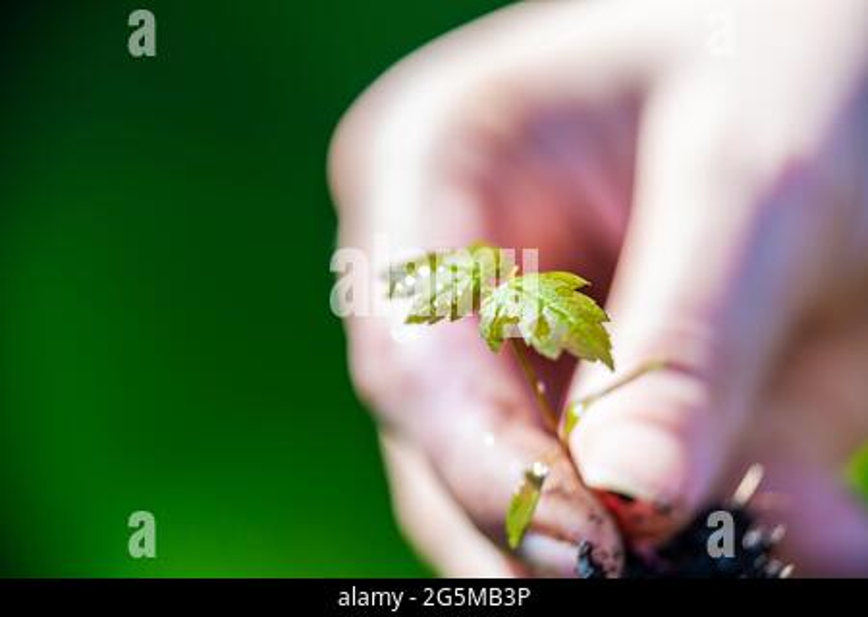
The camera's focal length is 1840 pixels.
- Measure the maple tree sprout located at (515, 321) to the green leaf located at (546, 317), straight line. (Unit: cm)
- Estimated: 0.5 centimetres.
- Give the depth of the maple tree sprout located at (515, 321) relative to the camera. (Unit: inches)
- I'd say 10.6 inches.
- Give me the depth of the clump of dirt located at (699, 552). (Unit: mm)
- Roughly 297 millimetres from the viewpoint.
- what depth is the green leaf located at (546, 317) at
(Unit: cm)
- About 26.7 centimetres.
